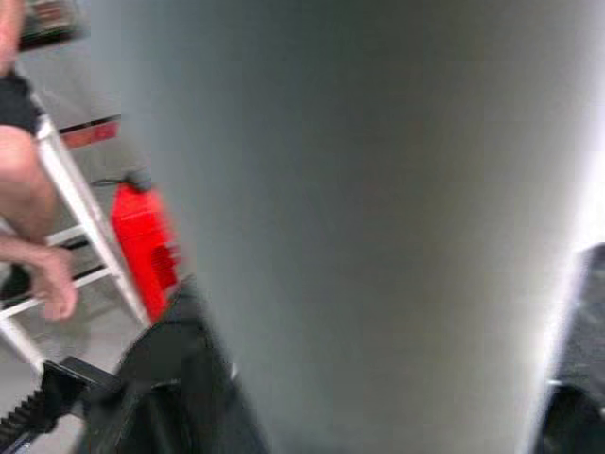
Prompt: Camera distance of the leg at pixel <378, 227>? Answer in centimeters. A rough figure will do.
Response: 4 cm.

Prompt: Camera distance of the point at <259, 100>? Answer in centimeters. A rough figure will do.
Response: 4 cm.

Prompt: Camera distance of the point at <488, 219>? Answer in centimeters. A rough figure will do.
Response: 5 cm.

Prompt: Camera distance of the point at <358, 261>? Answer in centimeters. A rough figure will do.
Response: 5 cm.

